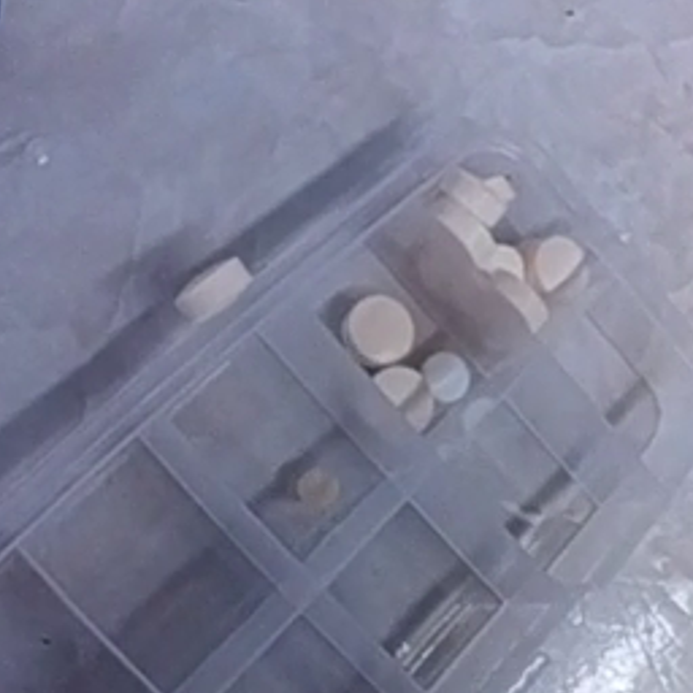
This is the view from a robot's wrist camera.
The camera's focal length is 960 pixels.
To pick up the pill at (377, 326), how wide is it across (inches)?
0.4
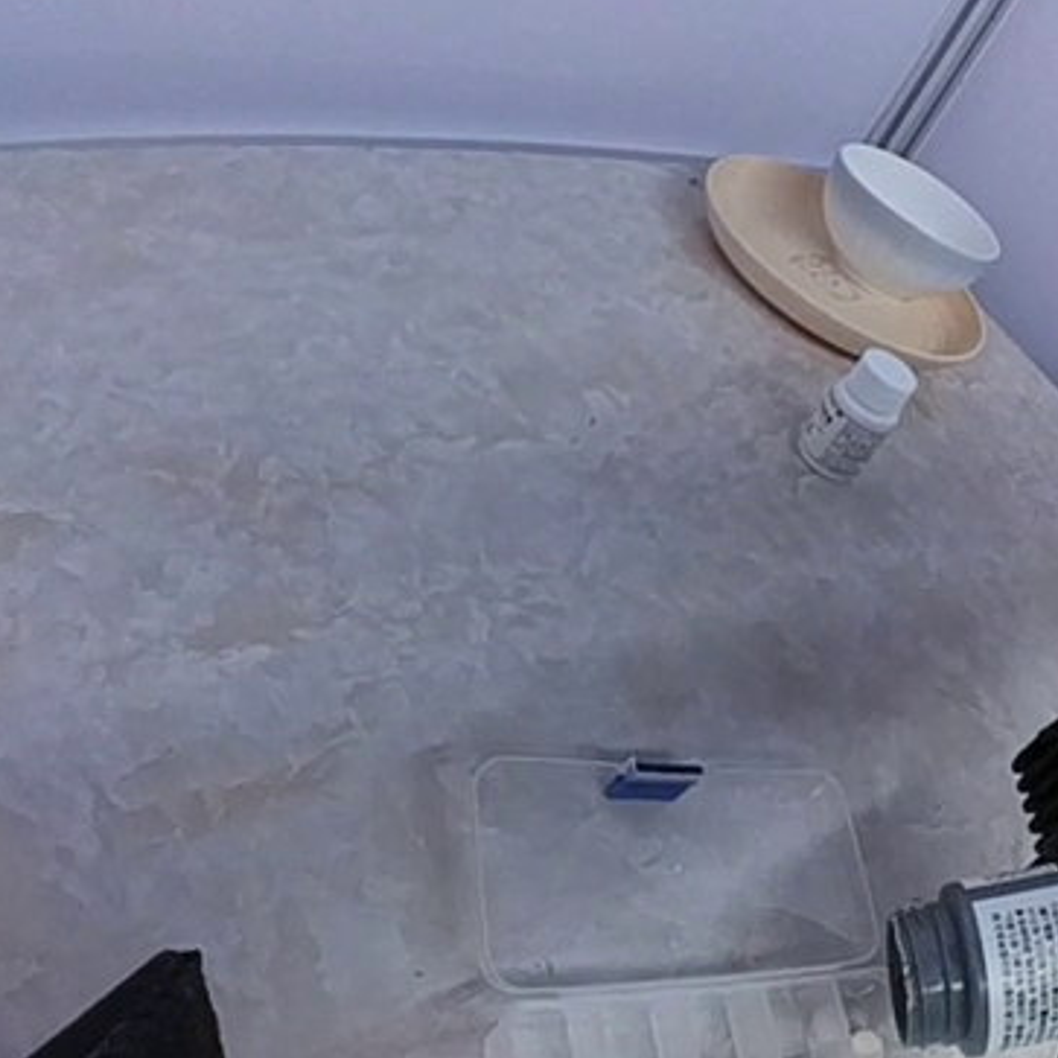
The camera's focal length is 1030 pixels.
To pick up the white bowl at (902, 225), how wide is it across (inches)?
4.3
